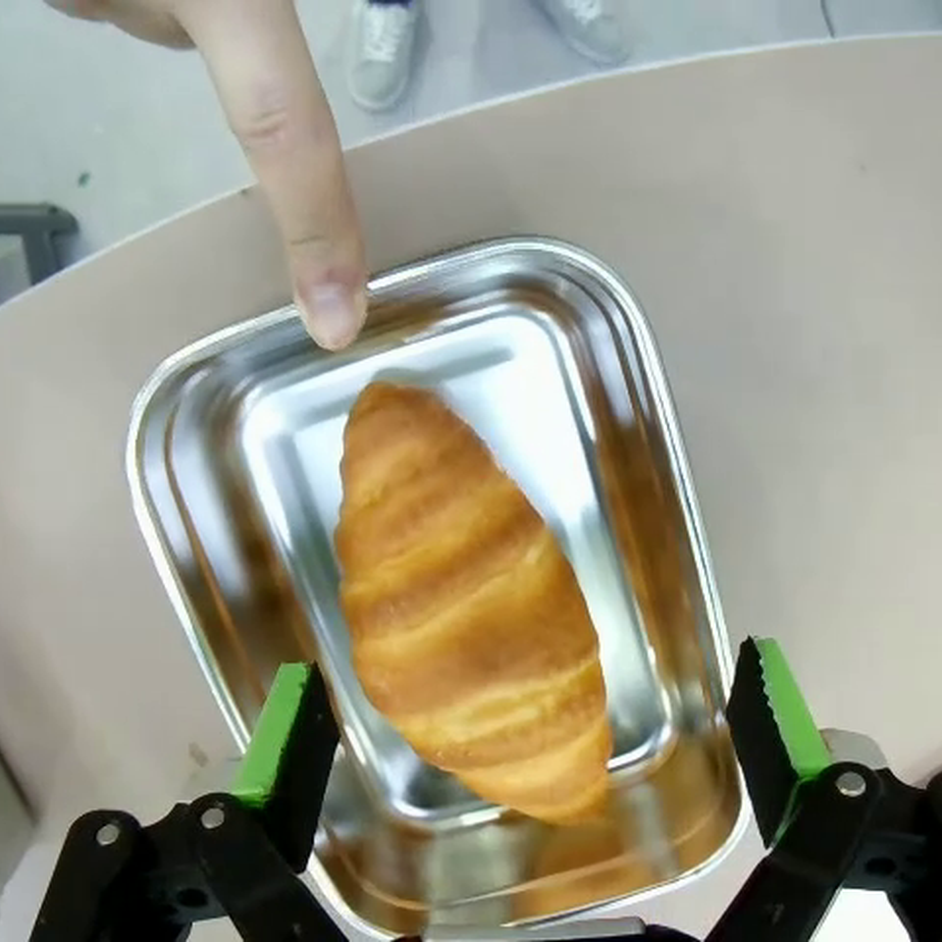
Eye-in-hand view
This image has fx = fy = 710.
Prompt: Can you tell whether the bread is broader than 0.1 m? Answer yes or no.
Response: No

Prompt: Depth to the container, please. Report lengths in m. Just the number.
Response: 0.175

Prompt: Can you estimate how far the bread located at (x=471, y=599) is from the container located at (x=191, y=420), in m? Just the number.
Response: 0.086

